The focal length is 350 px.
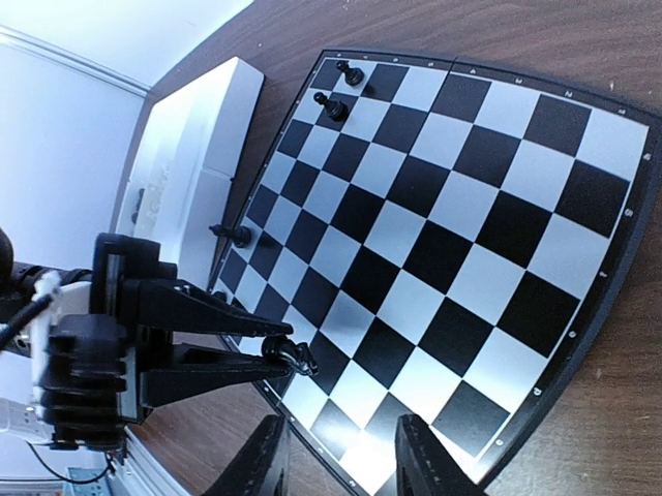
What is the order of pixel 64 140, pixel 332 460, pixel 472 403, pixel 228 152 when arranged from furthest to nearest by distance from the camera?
pixel 64 140 > pixel 228 152 > pixel 332 460 > pixel 472 403

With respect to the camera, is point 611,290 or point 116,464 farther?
point 116,464

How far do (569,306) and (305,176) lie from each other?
0.655 feet

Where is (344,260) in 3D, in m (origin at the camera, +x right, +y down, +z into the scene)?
(0.005, 0.010, 0.225)

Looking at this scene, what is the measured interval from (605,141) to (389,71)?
6.17 inches

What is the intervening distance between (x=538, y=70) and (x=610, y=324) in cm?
15.7

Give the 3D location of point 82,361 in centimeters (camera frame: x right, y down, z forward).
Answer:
(-6.5, 3.0, 7.0)

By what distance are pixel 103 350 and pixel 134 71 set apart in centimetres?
88.5

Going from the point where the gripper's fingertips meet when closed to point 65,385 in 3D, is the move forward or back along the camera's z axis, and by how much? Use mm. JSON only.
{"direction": "back", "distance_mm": 26}

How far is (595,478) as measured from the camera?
116 mm

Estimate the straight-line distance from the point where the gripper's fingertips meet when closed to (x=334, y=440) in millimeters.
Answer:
130

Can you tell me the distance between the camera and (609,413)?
0.403ft

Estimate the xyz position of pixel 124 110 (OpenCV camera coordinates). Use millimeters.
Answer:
(-543, -346, 742)

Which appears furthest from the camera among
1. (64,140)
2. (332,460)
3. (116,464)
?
(64,140)

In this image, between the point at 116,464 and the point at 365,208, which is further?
the point at 116,464

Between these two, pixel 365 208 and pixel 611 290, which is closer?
pixel 611 290

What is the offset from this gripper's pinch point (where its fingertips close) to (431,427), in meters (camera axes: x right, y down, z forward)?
(0.049, 0.043, 0.073)

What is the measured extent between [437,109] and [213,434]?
13.71 inches

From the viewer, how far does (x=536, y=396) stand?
0.14 metres

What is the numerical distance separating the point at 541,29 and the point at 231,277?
12.37 inches

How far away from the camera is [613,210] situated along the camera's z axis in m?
0.13

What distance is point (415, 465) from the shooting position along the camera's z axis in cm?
6.9

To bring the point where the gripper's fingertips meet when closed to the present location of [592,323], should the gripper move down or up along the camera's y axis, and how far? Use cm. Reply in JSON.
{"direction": "up", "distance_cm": 1.9}

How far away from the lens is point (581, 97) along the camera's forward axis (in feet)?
0.48

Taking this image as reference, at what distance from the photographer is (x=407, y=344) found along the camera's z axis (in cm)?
18.6

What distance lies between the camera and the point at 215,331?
158 millimetres

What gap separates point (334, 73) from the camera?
270 mm
